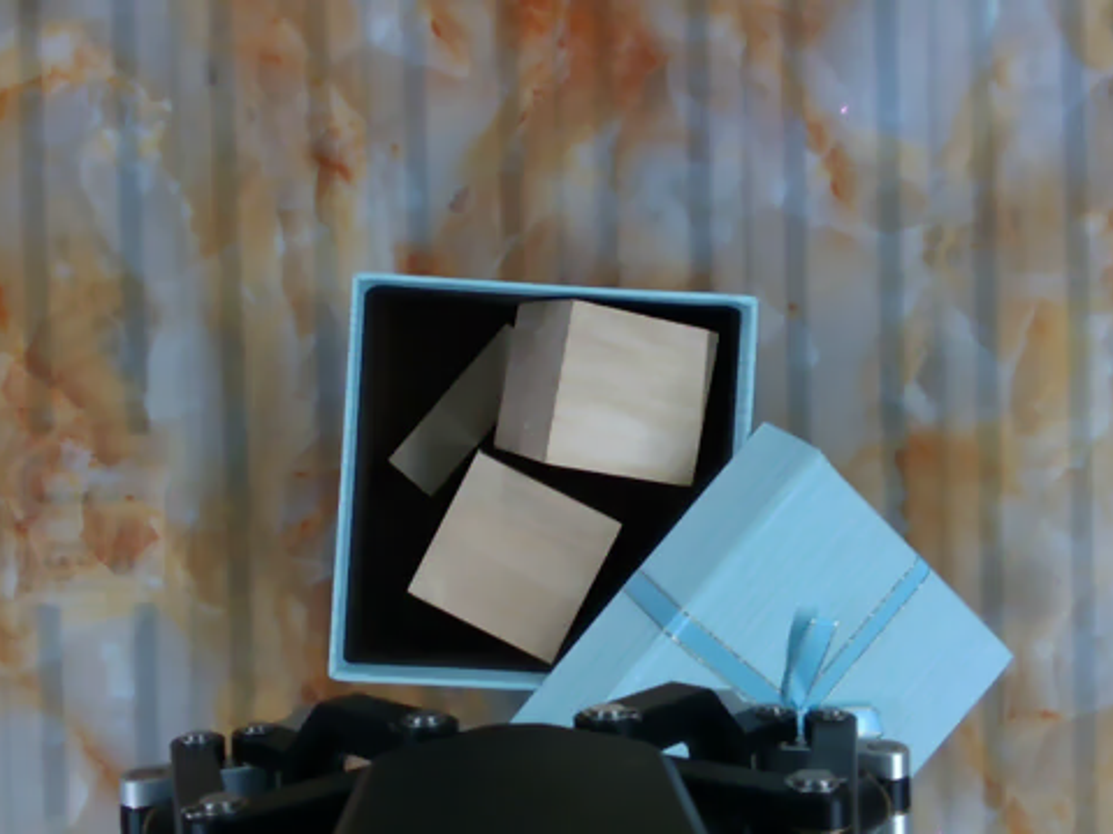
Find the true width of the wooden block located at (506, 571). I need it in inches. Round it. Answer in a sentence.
A gripper closing on the wooden block located at (506, 571) needs an opening of about 2 inches.
